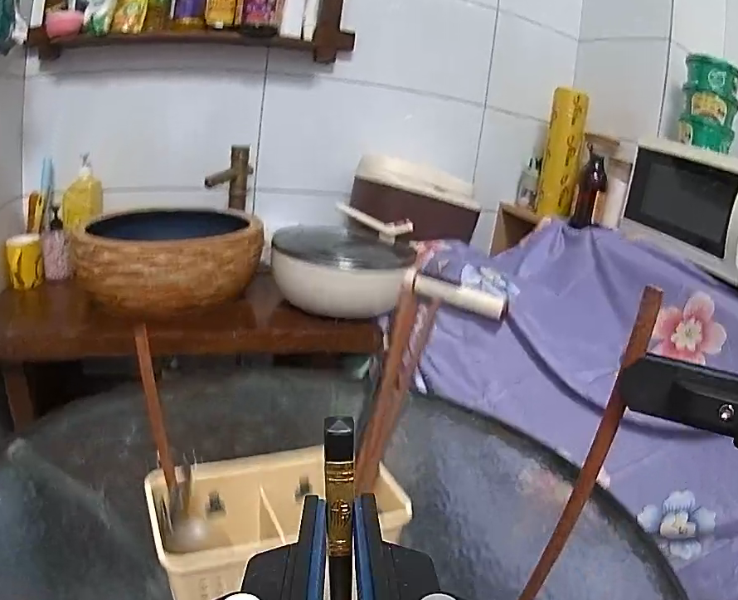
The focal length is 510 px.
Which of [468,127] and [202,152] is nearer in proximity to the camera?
[202,152]

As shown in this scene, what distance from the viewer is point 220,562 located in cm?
21.8

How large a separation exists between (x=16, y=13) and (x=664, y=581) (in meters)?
1.339

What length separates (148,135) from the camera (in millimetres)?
1092

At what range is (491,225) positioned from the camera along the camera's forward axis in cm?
147.0

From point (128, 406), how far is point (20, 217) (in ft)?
2.477

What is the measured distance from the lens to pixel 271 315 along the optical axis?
92.8 centimetres

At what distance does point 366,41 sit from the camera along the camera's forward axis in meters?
1.179

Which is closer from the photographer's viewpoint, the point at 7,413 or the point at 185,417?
the point at 185,417

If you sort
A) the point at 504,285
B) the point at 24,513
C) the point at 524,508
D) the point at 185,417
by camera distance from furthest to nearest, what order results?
the point at 504,285, the point at 185,417, the point at 524,508, the point at 24,513

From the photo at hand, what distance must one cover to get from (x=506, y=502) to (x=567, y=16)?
1.423 m

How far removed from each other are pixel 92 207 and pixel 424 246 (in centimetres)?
76.6

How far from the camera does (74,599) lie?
309 millimetres

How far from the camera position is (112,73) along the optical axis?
1012 mm

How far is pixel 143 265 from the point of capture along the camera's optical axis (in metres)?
0.783

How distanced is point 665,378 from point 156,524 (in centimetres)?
24.0

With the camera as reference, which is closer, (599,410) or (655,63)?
(599,410)

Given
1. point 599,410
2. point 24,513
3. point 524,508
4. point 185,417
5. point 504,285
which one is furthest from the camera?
point 504,285

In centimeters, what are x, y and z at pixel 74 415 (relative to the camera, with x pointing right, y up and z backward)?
(-37.1, -13.5, -55.2)

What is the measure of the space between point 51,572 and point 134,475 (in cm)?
15.4

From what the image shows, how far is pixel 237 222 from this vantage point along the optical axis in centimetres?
106.8

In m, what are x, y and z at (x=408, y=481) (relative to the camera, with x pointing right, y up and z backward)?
(0.045, -0.199, -0.537)

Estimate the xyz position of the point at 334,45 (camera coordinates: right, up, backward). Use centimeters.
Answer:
(-7.3, 61.3, -110.9)
